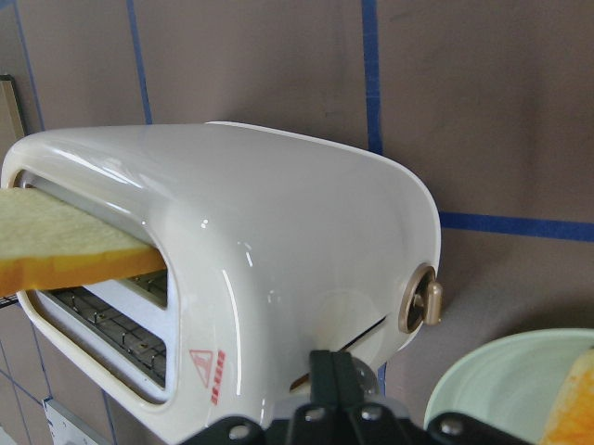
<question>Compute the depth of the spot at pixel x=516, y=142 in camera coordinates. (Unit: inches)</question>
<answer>It's about 8.9 inches away.</answer>
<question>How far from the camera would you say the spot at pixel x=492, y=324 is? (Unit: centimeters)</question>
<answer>The spot at pixel x=492, y=324 sits about 26.0 centimeters away.</answer>
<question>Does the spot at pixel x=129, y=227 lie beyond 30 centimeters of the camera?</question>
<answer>no</answer>
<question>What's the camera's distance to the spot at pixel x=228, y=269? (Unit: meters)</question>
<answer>Somewhere near 0.144 meters.</answer>
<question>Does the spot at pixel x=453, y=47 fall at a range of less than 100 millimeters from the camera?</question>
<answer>no</answer>
